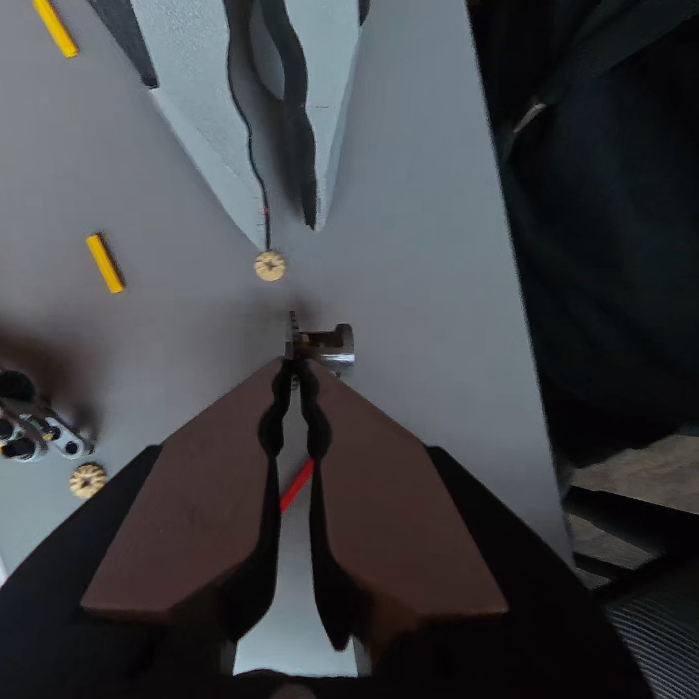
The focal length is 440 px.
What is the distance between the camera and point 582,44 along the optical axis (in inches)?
9.40

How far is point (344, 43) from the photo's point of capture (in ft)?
0.503

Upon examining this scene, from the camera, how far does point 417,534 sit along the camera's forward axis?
0.074 m

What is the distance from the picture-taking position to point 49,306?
6.45 inches

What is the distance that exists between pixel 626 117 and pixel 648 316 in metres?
0.098

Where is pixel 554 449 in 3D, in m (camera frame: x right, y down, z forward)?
(0.156, 0.084, 0.363)

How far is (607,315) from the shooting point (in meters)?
0.279

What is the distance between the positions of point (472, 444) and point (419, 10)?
0.212 m

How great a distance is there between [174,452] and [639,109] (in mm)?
257

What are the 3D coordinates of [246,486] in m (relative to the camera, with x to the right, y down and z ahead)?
(-0.021, 0.027, 0.081)

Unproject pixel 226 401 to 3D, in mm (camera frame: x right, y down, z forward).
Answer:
(-31, 14, 105)

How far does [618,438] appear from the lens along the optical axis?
0.380m

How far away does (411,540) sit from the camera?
0.239 ft

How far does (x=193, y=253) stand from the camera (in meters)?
0.187

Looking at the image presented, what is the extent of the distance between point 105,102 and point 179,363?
110mm

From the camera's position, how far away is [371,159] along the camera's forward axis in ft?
0.734
